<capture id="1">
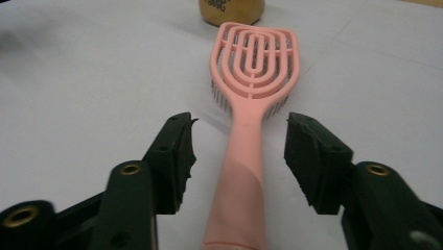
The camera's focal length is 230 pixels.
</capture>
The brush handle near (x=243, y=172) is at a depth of 12.1cm.
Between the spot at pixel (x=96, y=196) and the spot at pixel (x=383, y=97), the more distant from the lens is the spot at pixel (x=383, y=97).
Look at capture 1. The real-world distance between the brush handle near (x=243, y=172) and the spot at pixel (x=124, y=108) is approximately 13.6cm.
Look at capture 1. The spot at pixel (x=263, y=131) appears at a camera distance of 17.9cm.
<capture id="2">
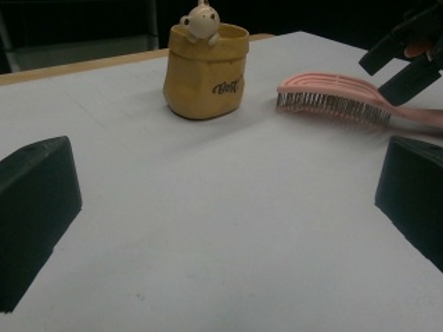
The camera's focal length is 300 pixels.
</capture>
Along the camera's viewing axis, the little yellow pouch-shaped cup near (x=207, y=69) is 27.1cm out.
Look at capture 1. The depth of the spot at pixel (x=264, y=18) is 30.5cm.
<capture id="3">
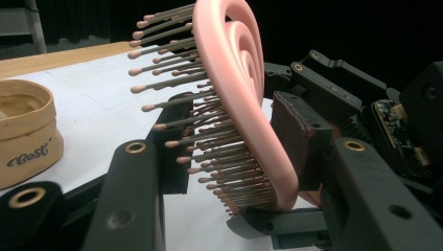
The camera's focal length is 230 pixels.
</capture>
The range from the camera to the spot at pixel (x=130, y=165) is 6.5cm.
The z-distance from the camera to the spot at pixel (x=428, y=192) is 7.0cm.
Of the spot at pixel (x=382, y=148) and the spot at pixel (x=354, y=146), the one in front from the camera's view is the spot at pixel (x=354, y=146).
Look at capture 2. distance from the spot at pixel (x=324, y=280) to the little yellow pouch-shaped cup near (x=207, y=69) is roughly 19.6cm
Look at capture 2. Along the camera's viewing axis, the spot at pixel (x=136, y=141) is 26.2cm out.
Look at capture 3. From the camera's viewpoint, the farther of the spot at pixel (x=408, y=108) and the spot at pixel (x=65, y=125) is the spot at pixel (x=65, y=125).
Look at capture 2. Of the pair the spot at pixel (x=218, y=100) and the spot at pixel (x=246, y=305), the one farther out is the spot at pixel (x=218, y=100).
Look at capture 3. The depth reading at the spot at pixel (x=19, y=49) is 164.7cm.
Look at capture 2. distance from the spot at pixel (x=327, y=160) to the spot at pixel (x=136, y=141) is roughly 16.8cm
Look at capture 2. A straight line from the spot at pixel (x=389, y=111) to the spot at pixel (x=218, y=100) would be 17.1cm long.
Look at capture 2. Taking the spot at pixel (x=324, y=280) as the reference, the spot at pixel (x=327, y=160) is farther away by 9.9cm.
